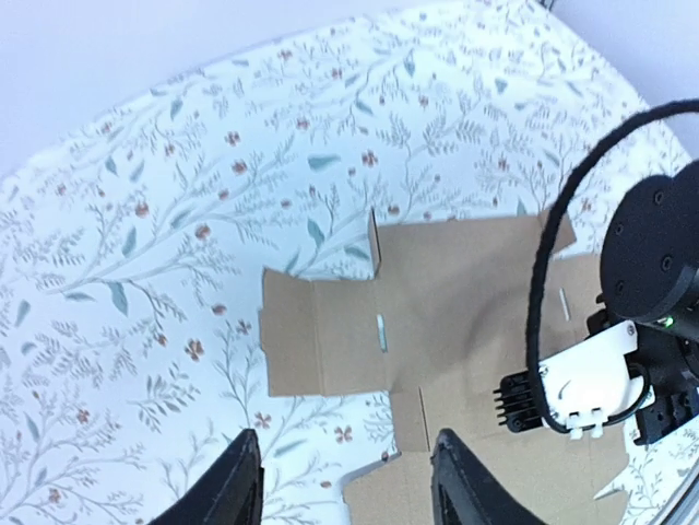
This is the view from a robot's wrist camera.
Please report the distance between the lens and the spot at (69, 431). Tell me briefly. Its depth is about 24.3 centimetres.
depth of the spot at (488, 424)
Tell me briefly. It's about 26.4 centimetres away.
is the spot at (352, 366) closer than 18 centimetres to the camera no
